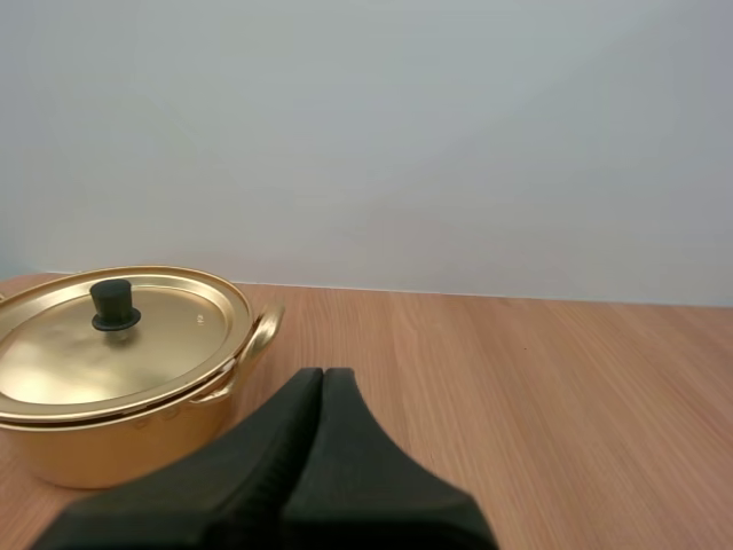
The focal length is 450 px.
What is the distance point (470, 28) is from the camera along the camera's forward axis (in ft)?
1.304

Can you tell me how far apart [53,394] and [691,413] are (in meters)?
0.445

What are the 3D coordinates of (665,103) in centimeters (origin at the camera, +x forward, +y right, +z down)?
(43.7, 28.9, -16.9)

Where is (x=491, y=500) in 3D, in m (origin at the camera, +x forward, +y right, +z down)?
(0.273, 0.072, 0.139)

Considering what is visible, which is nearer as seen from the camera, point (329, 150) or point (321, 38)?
point (321, 38)

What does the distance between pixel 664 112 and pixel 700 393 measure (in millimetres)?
272

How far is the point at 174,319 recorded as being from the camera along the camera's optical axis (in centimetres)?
29.0

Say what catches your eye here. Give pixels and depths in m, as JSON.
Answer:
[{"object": "gold pot", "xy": [104, 448], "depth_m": 0.229}]

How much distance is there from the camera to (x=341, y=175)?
44.9 cm

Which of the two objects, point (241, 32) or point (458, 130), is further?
point (458, 130)

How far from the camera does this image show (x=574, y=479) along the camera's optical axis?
0.957 feet

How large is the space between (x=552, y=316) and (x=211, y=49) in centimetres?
42.9

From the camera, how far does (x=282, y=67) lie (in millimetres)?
401

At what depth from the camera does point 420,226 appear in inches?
18.82

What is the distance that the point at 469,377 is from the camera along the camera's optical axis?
0.380 meters

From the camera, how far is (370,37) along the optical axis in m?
0.395

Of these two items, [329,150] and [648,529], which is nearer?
[648,529]

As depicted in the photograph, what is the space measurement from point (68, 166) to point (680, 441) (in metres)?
0.584
